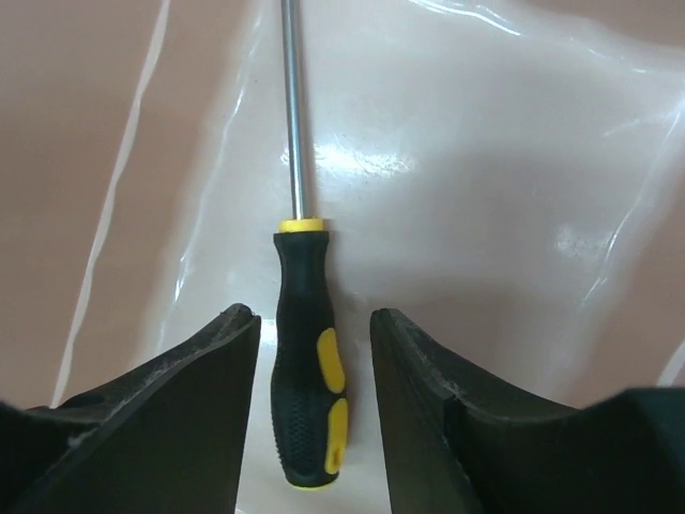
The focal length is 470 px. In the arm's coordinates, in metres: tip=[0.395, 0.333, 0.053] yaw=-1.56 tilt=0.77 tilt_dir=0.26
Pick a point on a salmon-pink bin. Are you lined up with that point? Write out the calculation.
Salmon-pink bin: at (514, 162)
Spot straight below the gripper: (328, 297)
Gap right in the image: about 0.065 m
Gap up in the image: about 0.050 m
Image right, in the arm's axes = (cos(yaw), sin(yaw)) = (cos(-1.56), sin(-1.56)) = (0.011, -1.000)
Image up, in the arm's axes = (-sin(yaw), cos(yaw)) = (1.000, 0.011)
Move = gap right * image right + gap up * image up = 0.065 * (0.011, -1.000) + 0.050 * (1.000, 0.011) = (0.051, -0.064) m
New position = tip + move = (0.395, 0.333) + (0.051, -0.064) = (0.446, 0.269) m
Distance to move = sqrt(0.051^2 + (-0.064)^2) = 0.082 m
Lined up (within 0.02 m)? 0.082 >= 0.02, so no
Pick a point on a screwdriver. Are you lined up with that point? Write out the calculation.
Screwdriver: at (305, 354)
Spot straight below the gripper: (328, 297)
Gap right in the image: about -0.006 m
Gap up in the image: about -0.019 m
Image right, in the arm's axes = (cos(yaw), sin(yaw)) = (cos(-1.56), sin(-1.56)) = (0.011, -1.000)
Image up, in the arm's axes = (-sin(yaw), cos(yaw)) = (1.000, 0.011)
Move = gap right * image right + gap up * image up = -0.006 * (0.011, -1.000) + (-0.019) * (1.000, 0.011) = (-0.019, 0.006) m
New position = tip + move = (0.395, 0.333) + (-0.019, 0.006) = (0.376, 0.339) m
Distance to move = sqrt((-0.019)^2 + 0.006^2) = 0.01992 m
Lined up (within 0.02 m)? 0.01992 < 0.02, so yes
